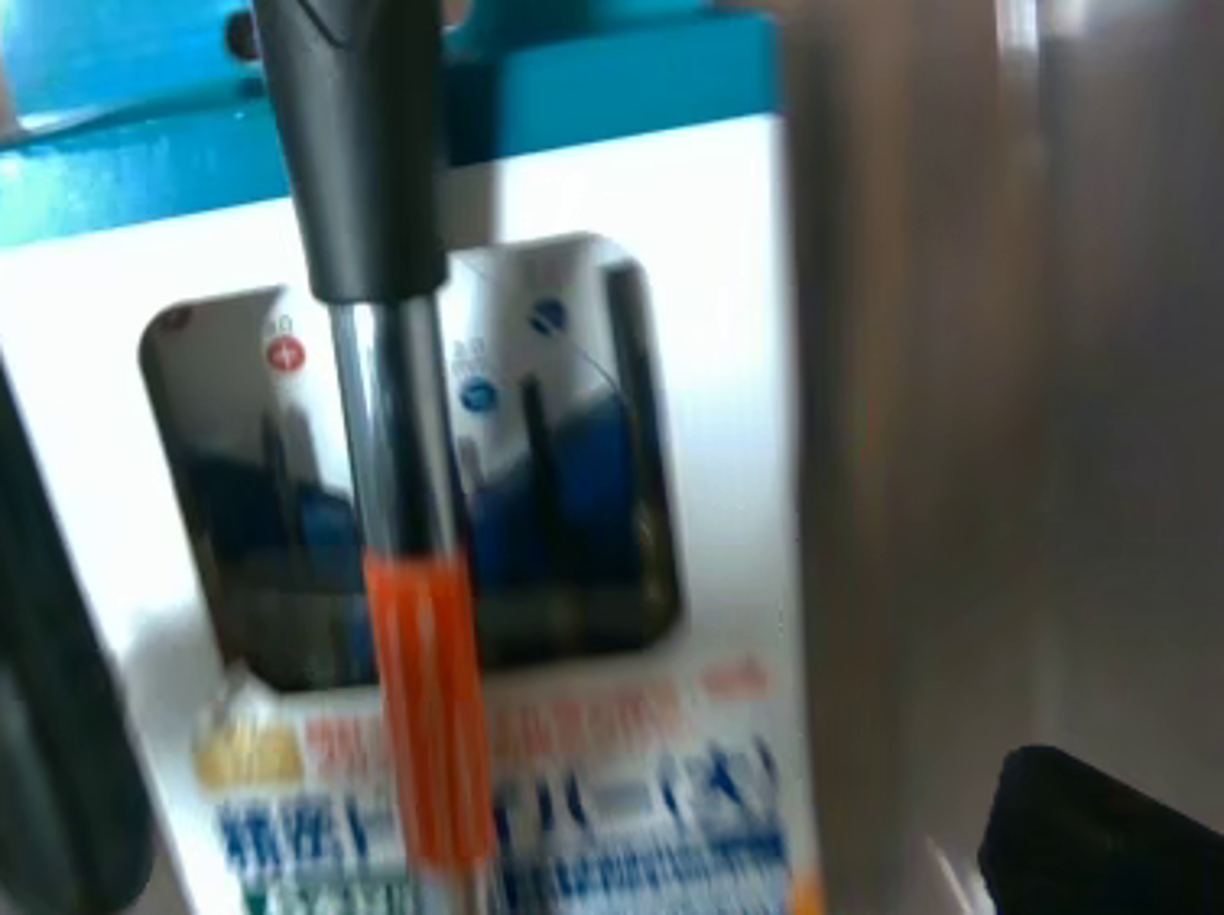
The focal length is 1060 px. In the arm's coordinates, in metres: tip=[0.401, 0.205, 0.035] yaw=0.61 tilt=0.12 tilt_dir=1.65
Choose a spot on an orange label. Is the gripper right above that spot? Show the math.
Orange label: at (423, 614)
Going straight down, the gripper lands at: (468, 791)
Gap right in the picture ≈ -0.003 m
Gap up in the picture ≈ 0.019 m
Picture right, in the arm's axes = (cos(yaw), sin(yaw)) = (cos(0.61), sin(0.61)) = (0.820, 0.573)
Picture up, in the arm's axes = (-sin(yaw), cos(yaw)) = (-0.573, 0.820)
Move = gap right * picture right + gap up * picture up = -0.003 * (0.820, 0.573) + 0.019 * (-0.573, 0.820) = (-0.013, 0.014) m
Goal = tip + move = (0.401, 0.205) + (-0.013, 0.014) = (0.388, 0.219) m
Distance to move = sqrt((-0.013)^2 + 0.014^2) = 0.019 m
Lined up (within 0.02 m)? 0.019 < 0.02, so yes
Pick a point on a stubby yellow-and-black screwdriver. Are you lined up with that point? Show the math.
Stubby yellow-and-black screwdriver: at (4, 621)
Going straight down, the gripper lands at: (468, 791)
Gap right in the picture ≈ -0.052 m
Gap up in the picture ≈ 0.006 m
Picture right, in the arm's axes = (cos(yaw), sin(yaw)) = (cos(0.61), sin(0.61)) = (0.820, 0.573)
Picture up, in the arm's axes = (-sin(yaw), cos(yaw)) = (-0.573, 0.820)
Move = gap right * picture right + gap up * picture up = -0.052 * (0.820, 0.573) + 0.006 * (-0.573, 0.820) = (-0.046, -0.025) m
Goal = tip + move = (0.401, 0.205) + (-0.046, -0.025) = (0.355, 0.180) m
Distance to move = sqrt((-0.046)^2 + (-0.025)^2) = 0.052 m
Lined up (within 0.02 m)? 0.052 >= 0.02, so no
